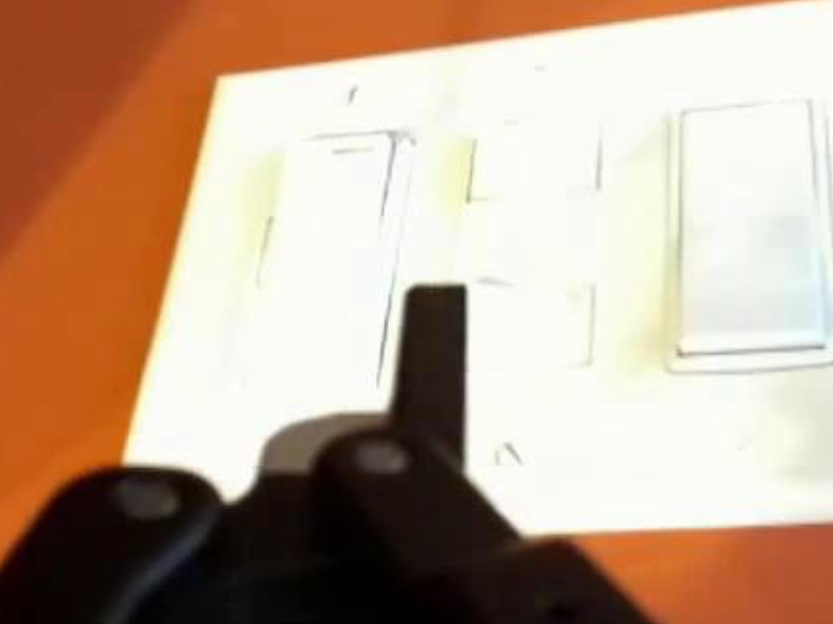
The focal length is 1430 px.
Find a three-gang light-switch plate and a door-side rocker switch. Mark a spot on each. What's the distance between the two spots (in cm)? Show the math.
Three-gang light-switch plate: pixel (631, 270), depth ≈ 28.1 cm
Door-side rocker switch: pixel (753, 231), depth ≈ 27.9 cm
Offset across the image ≈ 2.5 cm
Depth offset = 28.1 − 27.9 = 0.2 cm
Total distance = √(offset across the image² + depth offset²) = √(2.5² + 0.2²) = 2.5 cm
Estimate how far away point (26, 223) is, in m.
0.342
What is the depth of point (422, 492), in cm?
11.8
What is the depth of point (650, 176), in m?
0.293
